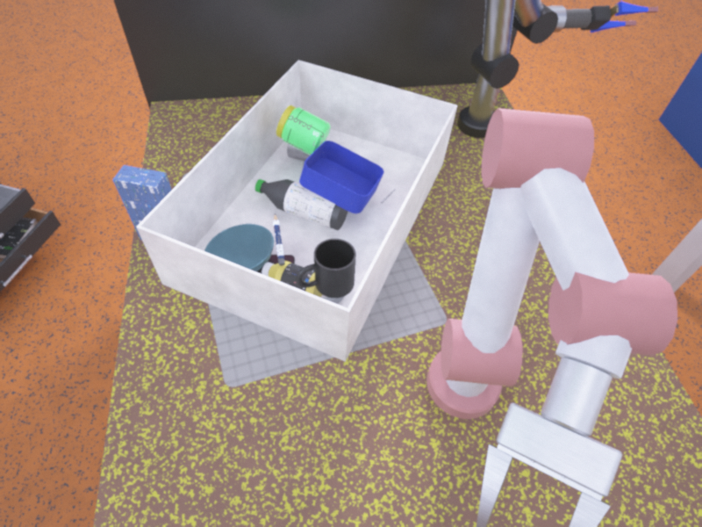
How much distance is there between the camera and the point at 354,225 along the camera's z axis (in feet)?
3.56

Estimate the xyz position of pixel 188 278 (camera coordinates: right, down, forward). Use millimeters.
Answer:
(-302, 28, 904)

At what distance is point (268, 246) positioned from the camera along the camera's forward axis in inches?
38.67

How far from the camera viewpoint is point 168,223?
0.91 metres

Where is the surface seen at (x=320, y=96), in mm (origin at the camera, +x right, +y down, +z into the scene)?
(-76, -420, 1225)

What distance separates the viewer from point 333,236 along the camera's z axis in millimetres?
1062

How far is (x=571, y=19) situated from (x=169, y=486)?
134.3 centimetres

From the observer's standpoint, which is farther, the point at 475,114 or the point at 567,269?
the point at 475,114

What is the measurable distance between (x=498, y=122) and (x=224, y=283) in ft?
1.72

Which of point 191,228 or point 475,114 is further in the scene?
point 475,114

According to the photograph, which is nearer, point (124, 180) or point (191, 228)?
point (124, 180)

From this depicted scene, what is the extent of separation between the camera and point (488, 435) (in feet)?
2.67

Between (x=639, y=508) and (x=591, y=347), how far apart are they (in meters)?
0.40

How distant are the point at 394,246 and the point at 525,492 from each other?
18.62 inches

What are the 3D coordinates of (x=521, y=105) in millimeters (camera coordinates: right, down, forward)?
(935, -863, 2670)

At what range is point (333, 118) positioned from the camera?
49.56 inches

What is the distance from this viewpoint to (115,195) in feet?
6.99

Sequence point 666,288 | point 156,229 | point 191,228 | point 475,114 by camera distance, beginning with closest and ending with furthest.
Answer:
1. point 666,288
2. point 156,229
3. point 191,228
4. point 475,114

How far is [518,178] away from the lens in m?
0.57

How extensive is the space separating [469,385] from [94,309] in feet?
4.92

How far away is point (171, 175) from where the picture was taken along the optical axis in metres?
1.16

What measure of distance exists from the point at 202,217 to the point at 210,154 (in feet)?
0.44

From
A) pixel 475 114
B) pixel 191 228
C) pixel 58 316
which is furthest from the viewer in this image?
pixel 58 316
